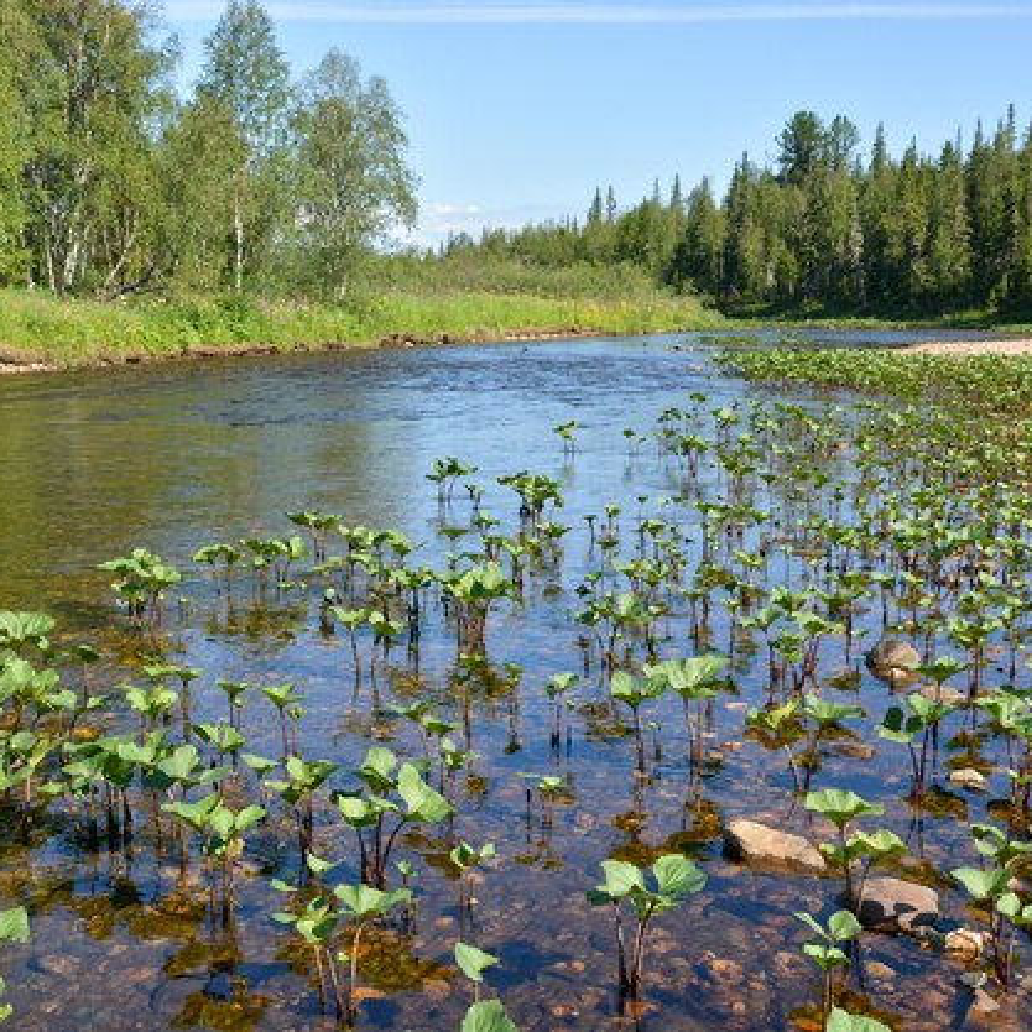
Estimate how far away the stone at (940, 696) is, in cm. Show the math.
Endpoints: (921, 688), (964, 701)
Real size ≈ 34.8 cm
Size in the image = √((964 − 921)² + (701 − 688)²) = 45 px
Focal length ≈ 1130 px
Distance from the camera = focal length × real size / size in the image = 1130 × 34.8 / 45 = 873.9 cm
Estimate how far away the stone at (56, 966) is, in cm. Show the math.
Endpoints: (27, 961), (79, 967)
Real size ≈ 25.0 cm
Size in the image = √((79 − 27)² + (967 − 961)²) = 52 px
Distance from the camera = focal length × real size / size in the image = 1130 × 25.0 / 52 = 543.3 cm
